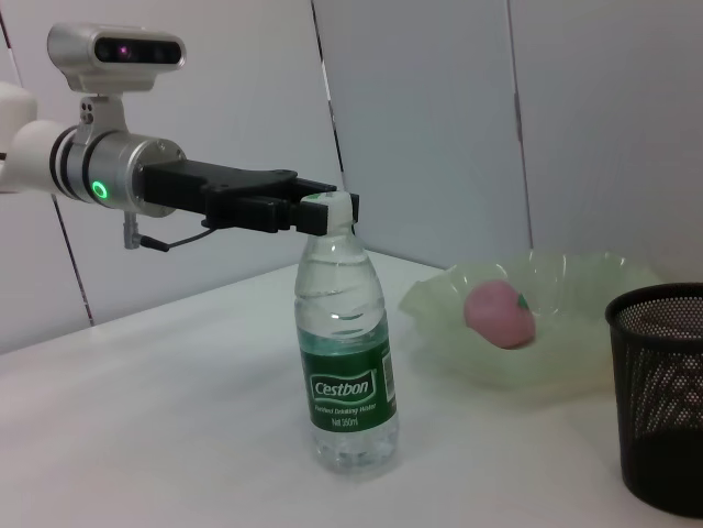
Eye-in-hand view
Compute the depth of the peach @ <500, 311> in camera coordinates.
approx. 0.579 meters
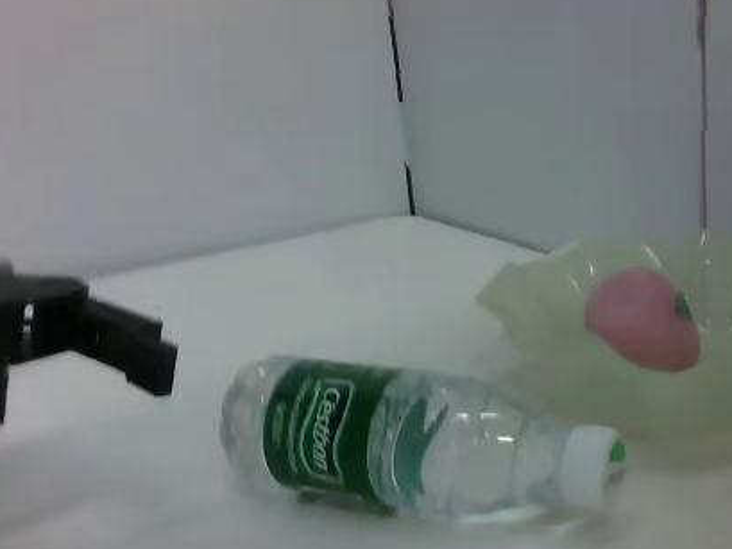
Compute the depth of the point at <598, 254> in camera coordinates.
approx. 0.633 meters
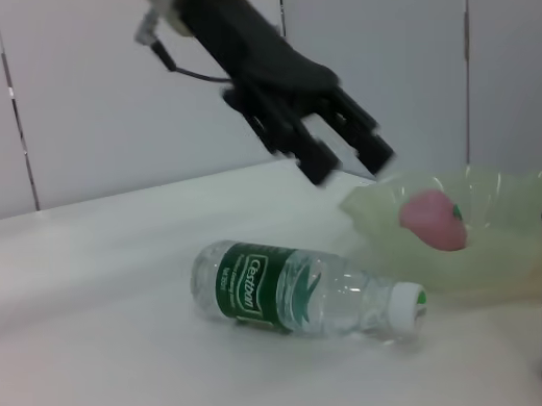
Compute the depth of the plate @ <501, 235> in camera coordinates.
approx. 0.607 meters
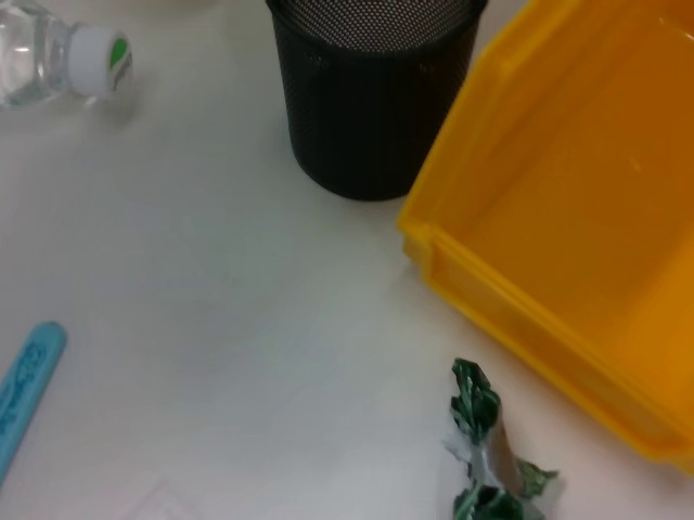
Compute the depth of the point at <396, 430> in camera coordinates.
approx. 0.270 meters
